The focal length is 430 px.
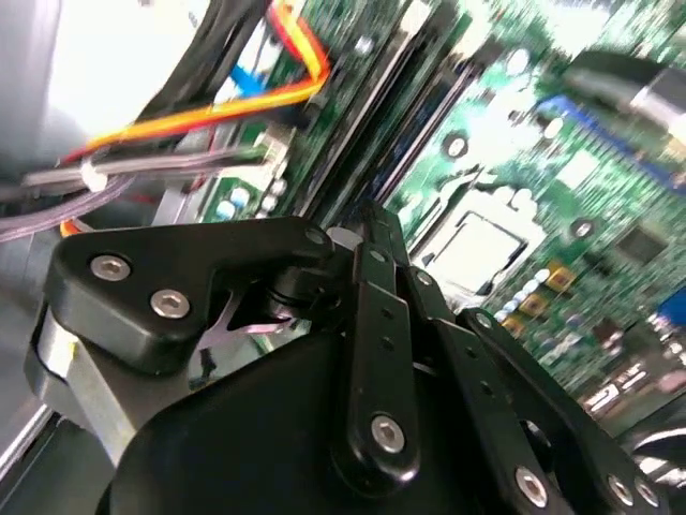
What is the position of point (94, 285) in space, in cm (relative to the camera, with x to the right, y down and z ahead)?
(-4.1, 0.5, 6.9)

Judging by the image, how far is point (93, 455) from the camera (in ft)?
0.74

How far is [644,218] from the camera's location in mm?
194

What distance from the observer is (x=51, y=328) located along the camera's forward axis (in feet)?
0.24

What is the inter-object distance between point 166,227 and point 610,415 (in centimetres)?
26.8

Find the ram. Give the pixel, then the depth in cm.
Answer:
(412, 117), 17.2 cm

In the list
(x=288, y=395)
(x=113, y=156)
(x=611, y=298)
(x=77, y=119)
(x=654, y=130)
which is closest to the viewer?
(x=288, y=395)

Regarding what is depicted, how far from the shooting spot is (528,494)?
0.06m

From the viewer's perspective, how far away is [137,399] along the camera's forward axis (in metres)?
0.07

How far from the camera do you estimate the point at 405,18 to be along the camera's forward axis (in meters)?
0.14

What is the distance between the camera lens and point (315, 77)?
0.14 metres

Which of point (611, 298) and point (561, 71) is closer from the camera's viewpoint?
point (561, 71)

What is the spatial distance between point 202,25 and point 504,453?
11.9 cm

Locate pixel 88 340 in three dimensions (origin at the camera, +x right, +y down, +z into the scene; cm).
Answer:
(-4.3, 1.5, 7.2)

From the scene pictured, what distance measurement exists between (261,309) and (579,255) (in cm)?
16.6

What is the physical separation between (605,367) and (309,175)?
203 mm

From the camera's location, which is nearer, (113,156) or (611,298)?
(113,156)

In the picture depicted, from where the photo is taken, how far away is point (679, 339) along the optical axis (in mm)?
217
